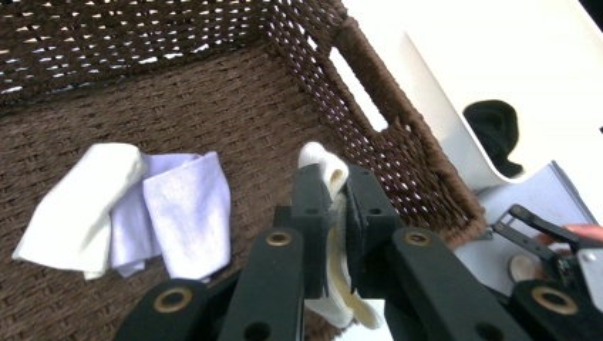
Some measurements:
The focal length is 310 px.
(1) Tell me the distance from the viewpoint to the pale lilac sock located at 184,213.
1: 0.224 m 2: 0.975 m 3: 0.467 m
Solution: 1
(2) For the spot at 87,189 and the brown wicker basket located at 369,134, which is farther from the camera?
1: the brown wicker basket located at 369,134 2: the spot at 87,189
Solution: 1
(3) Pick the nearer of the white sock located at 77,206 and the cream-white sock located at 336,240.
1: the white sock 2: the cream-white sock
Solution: 2
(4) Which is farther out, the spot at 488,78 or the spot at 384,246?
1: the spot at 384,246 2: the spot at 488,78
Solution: 2
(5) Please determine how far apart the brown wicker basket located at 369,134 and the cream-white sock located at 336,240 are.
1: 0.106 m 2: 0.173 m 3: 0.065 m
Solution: 2
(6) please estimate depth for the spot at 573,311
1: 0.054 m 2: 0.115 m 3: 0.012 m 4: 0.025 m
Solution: 1
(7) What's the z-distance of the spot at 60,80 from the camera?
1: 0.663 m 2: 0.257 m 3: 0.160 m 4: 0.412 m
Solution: 2
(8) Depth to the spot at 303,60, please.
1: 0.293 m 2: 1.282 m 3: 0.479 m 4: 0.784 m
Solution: 1
